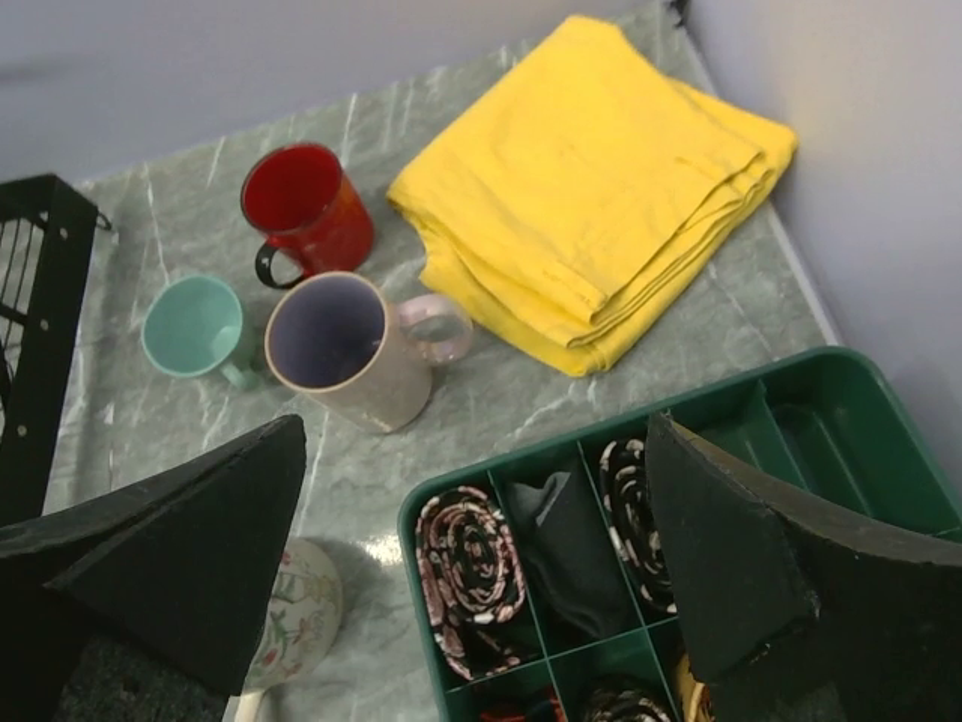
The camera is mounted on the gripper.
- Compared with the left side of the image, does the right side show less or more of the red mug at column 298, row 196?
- Less
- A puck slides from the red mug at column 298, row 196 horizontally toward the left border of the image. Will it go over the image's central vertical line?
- No
